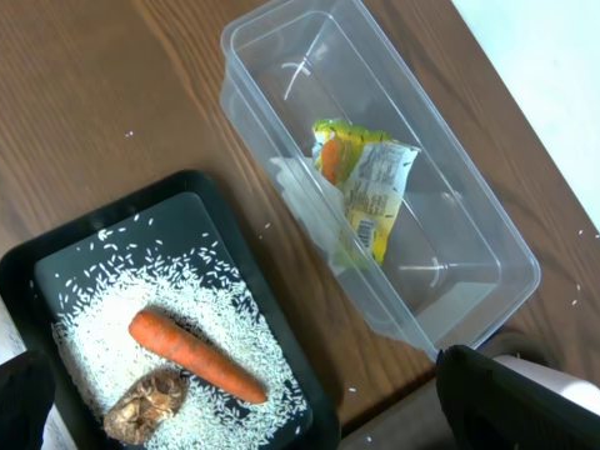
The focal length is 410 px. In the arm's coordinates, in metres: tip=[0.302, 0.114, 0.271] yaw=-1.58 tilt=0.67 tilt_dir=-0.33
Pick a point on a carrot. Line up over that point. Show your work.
Carrot: at (156, 331)
Going straight down, the gripper lands at: (168, 314)
Offset right in the picture ≈ -0.011 m
Offset up in the picture ≈ -0.013 m
Picture right, in the arm's axes = (cos(yaw), sin(yaw)) = (cos(-1.58), sin(-1.58)) = (-0.009, -1.000)
Picture up, in the arm's axes = (-sin(yaw), cos(yaw)) = (1.000, -0.009)
Move = offset right · picture right + offset up · picture up = -0.011 · (-0.009, -1.000) + (-0.013) · (1.000, -0.009) = (-0.013, 0.011) m
Goal = tip + move = (0.302, 0.114) + (-0.013, 0.011) = (0.289, 0.125) m
Distance to move = √((-0.013)² + 0.011²) = 0.017 m
Lined up already (within 0.02 m)? 0.017 < 0.02, so yes
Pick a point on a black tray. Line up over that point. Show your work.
Black tray: at (31, 310)
Going straight down, the gripper lands at: (168, 314)
Offset right in the picture ≈ -0.112 m
Offset up in the picture ≈ 0.003 m
Picture right, in the arm's axes = (cos(yaw), sin(yaw)) = (cos(-1.58), sin(-1.58)) = (-0.009, -1.000)
Picture up, in the arm's axes = (-sin(yaw), cos(yaw)) = (1.000, -0.009)
Move = offset right · picture right + offset up · picture up = -0.112 · (-0.009, -1.000) + 0.003 · (1.000, -0.009) = (0.004, 0.112) m
Goal = tip + move = (0.302, 0.114) + (0.004, 0.112) = (0.306, 0.226) m
Distance to move = √(0.004² + 0.112²) = 0.112 m
Lined up already (within 0.02 m)? 0.112 ≥ 0.02, so no
